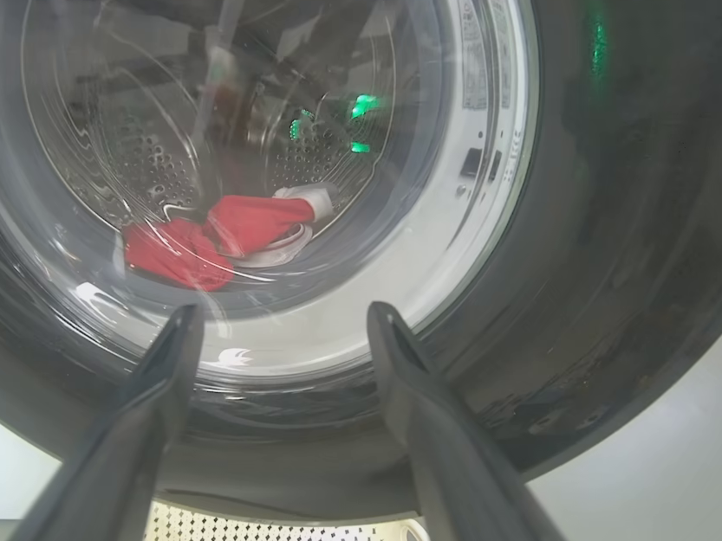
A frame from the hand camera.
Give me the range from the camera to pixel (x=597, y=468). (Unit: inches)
28.6in
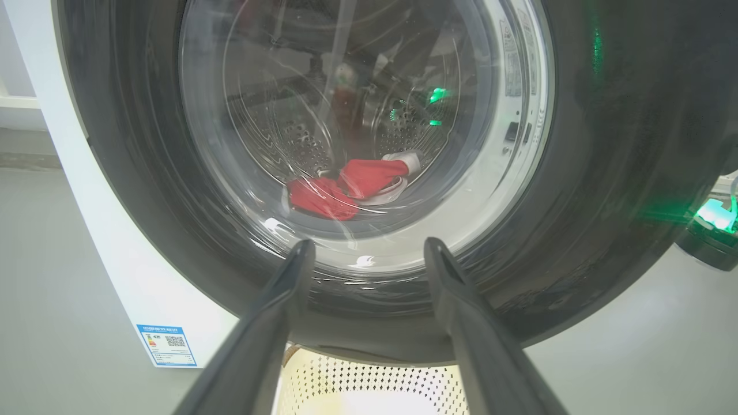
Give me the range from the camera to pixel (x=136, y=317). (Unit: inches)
15.3in
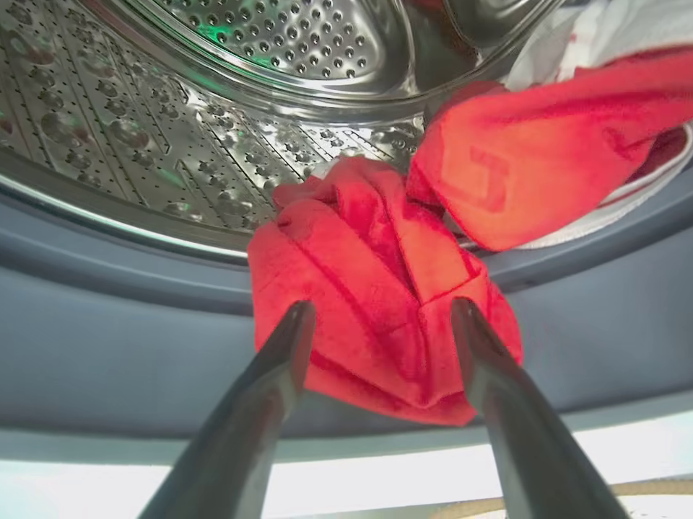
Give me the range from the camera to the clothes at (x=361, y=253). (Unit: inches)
5.4in
